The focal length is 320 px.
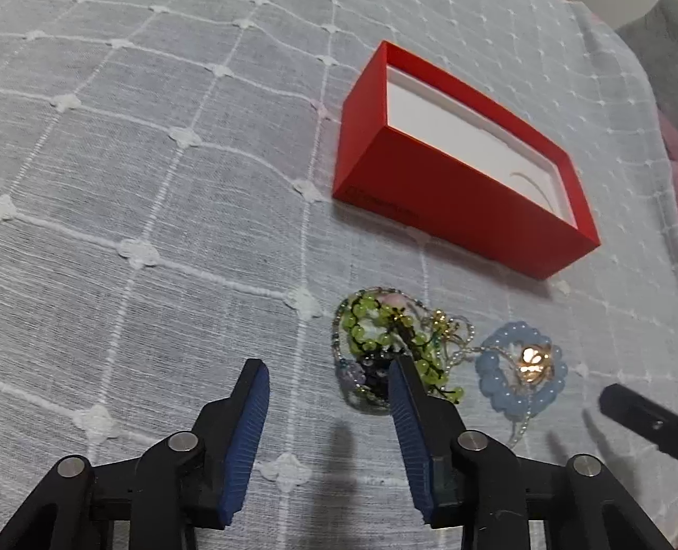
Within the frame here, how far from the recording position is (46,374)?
4.06 inches

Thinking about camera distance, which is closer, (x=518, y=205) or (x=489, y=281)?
(x=518, y=205)

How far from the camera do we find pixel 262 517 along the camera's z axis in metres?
0.115

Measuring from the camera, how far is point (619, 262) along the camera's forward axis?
352mm

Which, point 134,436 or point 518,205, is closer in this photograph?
point 134,436

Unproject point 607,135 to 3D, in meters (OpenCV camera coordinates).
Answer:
(0.507, -0.257, 0.554)

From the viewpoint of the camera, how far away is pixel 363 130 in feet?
0.609

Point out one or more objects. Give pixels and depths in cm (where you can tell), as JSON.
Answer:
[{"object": "blue bead bracelet", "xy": [521, 374]}, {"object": "bedspread", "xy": [124, 173], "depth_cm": 15.0}, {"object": "red box", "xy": [458, 189], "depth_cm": 19.0}, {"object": "green bead bracelet", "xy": [385, 345]}]

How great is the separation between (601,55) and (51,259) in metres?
0.936

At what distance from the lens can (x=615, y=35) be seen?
2.046ft

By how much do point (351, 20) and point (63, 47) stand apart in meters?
0.277

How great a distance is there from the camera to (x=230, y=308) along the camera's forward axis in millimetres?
148

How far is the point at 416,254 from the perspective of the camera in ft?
0.694

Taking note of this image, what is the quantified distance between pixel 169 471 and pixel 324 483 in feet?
0.270

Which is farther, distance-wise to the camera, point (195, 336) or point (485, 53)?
point (485, 53)

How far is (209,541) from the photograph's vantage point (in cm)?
10.3

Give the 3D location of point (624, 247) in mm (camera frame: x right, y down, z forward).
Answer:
(354, -31, 378)

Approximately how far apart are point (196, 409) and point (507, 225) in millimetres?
190
